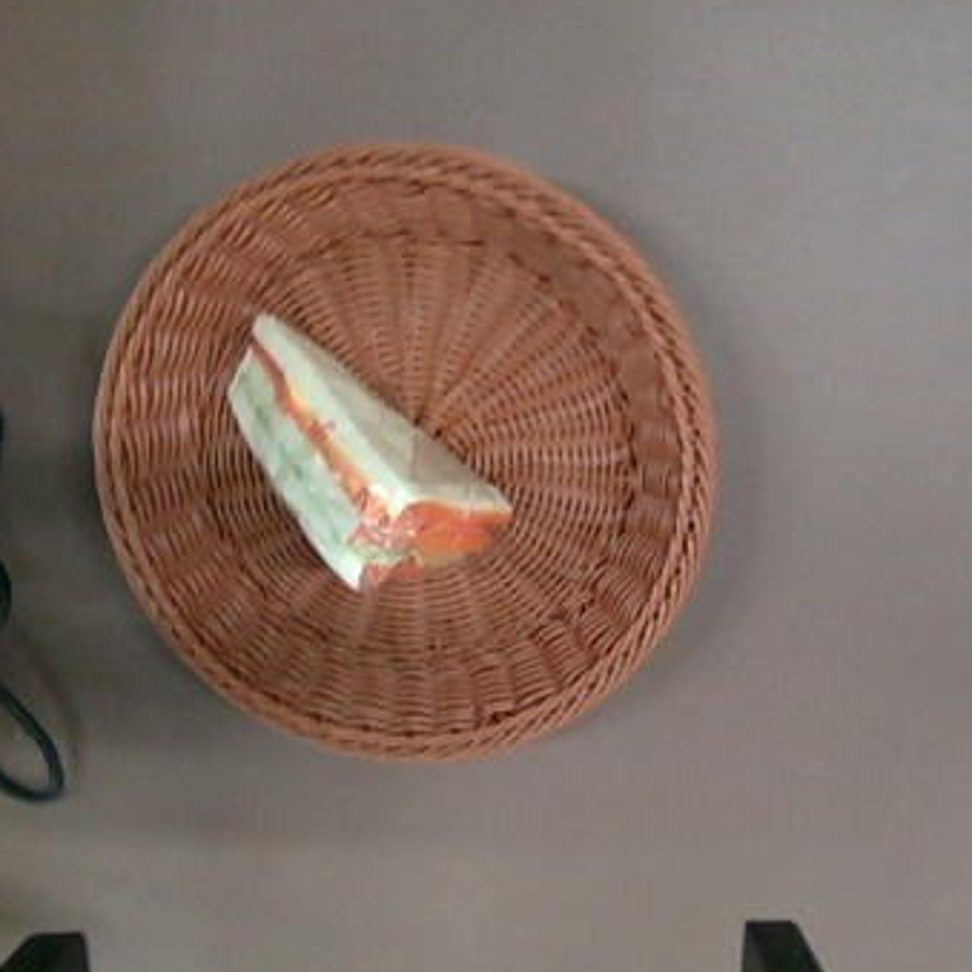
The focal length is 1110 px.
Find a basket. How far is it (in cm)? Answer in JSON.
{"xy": [592, 417], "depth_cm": 55.4}
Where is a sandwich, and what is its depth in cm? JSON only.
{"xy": [354, 451], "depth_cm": 46.7}
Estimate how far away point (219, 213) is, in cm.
49.1
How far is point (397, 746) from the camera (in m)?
0.563
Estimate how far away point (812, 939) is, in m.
0.652
